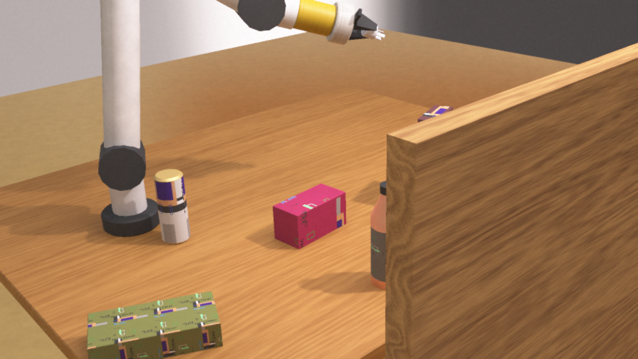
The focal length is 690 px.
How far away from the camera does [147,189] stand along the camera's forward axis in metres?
1.515

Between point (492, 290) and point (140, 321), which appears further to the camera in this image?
point (140, 321)

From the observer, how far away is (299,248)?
4.086 feet

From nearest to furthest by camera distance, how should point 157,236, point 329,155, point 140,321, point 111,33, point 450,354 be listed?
point 450,354, point 140,321, point 111,33, point 157,236, point 329,155

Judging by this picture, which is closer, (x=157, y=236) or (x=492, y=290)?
(x=492, y=290)

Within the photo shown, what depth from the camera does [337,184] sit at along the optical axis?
59.14 inches

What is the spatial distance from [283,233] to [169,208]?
0.213 meters

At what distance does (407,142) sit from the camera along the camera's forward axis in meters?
0.341

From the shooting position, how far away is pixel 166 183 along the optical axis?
122.4 cm

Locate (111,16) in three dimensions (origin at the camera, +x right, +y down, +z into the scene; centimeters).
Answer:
(-35.5, -27.8, 117.3)

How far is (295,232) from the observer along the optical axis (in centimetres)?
123.6

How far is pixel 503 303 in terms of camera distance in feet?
1.459

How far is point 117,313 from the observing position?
1.009 metres

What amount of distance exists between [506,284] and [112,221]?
1.001 m

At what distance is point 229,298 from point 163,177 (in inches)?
10.56

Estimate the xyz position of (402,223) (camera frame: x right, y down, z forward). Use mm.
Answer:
(44, 23, 361)

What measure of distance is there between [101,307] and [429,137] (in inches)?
34.77

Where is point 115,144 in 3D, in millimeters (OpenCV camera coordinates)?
(-373, -65, 1259)

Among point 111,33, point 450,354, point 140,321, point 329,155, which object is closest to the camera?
point 450,354

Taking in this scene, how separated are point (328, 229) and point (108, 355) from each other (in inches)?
19.21

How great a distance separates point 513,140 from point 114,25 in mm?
940

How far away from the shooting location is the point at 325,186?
1327 mm
